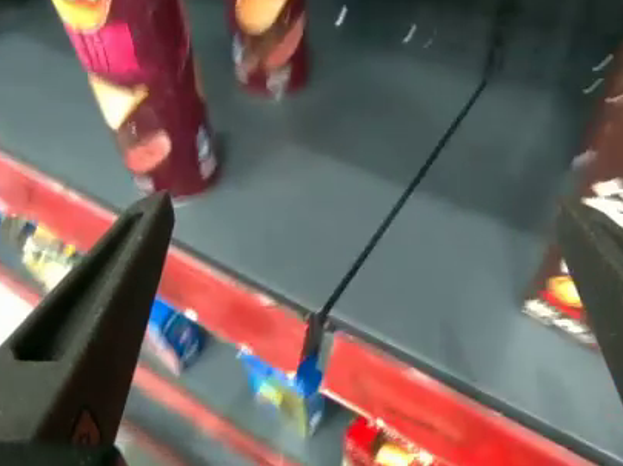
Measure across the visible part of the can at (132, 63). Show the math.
Actual span ≈ 6.2 cm
Endpoints: (90, 82), (190, 39)
Apparent span = sqrt((190 - 90)^2 + (82 - 39)^2) = 109 px
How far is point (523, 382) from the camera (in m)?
0.26
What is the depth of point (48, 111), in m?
0.43
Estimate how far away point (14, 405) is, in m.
0.07
